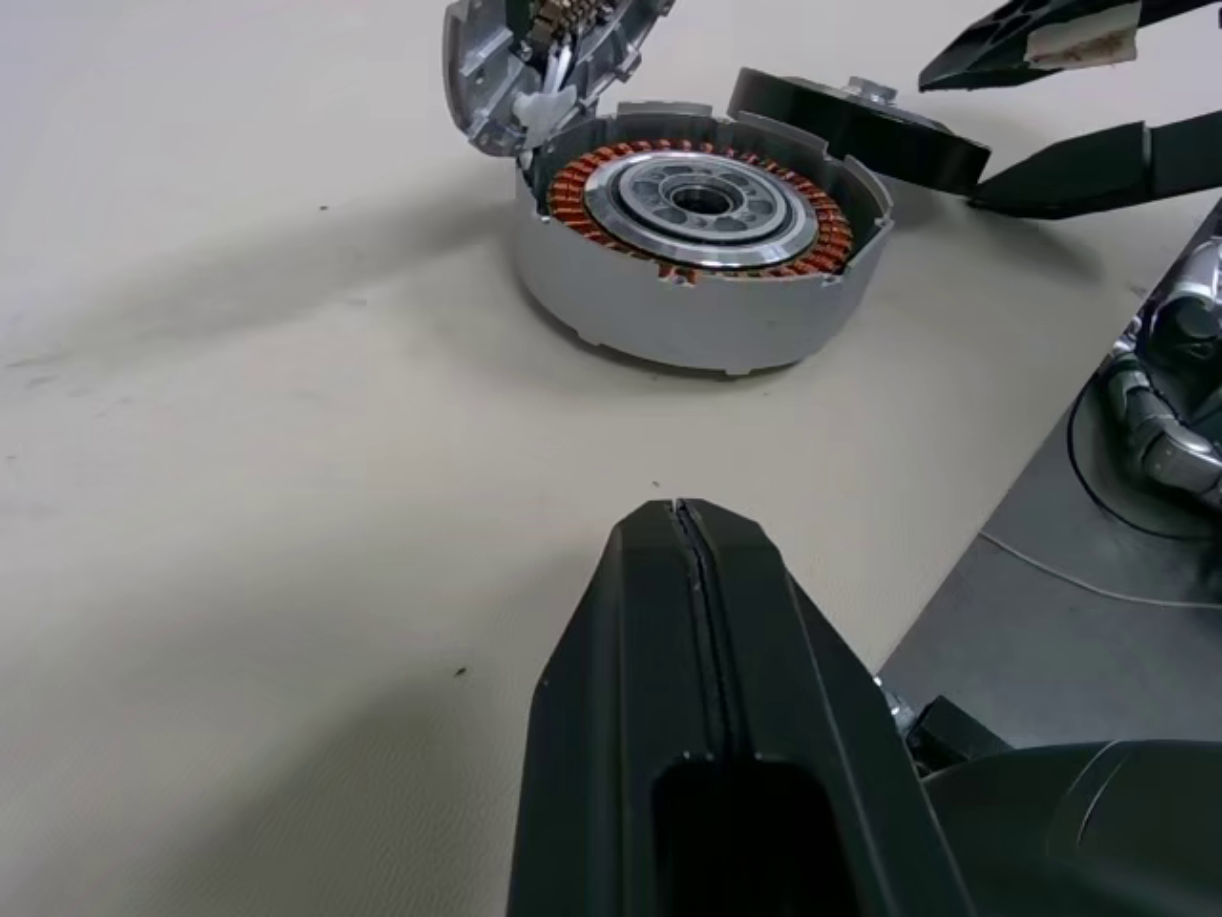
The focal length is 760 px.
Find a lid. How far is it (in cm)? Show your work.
Location: (860, 119)
Edges: (740, 77), (984, 166)
Apparent span = sqrt((984 - 740)^2 + (166 - 77)^2) = 260 px
Actual span: about 8.0 cm
Depth = focal length * actual span / apparent span = 760 * 8.0 / 260 = 23.4 cm
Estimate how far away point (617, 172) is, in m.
0.196
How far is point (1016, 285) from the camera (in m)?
0.226
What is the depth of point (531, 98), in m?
0.166
